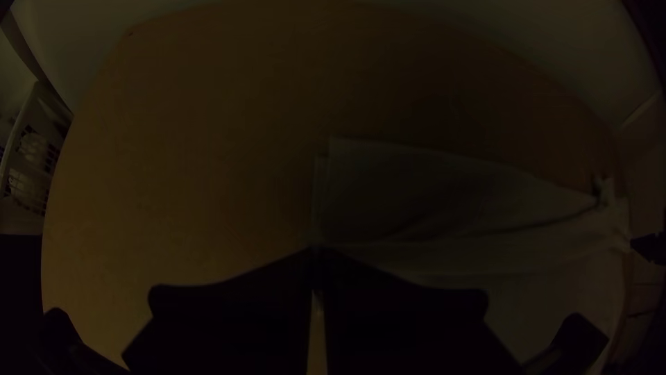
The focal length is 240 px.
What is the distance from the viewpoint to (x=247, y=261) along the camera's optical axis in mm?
131

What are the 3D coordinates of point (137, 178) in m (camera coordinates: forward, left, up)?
(0.142, 0.135, 0.009)

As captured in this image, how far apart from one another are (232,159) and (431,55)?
0.215m

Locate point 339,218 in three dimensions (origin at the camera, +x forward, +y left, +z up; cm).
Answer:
(12.9, -1.2, -1.5)

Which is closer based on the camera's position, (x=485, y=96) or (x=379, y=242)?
(x=379, y=242)

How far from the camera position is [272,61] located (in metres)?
0.180

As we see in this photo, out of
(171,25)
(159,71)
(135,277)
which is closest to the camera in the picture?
(135,277)

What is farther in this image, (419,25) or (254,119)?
(419,25)

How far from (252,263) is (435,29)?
12.37 inches

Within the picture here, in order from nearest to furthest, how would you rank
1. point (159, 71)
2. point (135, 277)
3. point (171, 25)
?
point (135, 277) → point (159, 71) → point (171, 25)

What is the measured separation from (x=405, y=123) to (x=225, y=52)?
0.561 feet

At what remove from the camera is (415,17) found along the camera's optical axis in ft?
0.736

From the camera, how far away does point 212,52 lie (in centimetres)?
18.4

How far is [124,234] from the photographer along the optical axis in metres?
0.129

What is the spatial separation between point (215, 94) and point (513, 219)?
0.805ft

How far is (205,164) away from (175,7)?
0.283m

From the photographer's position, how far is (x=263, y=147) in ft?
0.505

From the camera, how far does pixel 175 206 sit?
0.138m

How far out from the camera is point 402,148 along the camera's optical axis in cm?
14.2

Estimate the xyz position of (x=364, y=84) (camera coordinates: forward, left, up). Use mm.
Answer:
(176, -37, 85)

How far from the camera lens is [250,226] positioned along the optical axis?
0.138 meters

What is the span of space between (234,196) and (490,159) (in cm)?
20.1
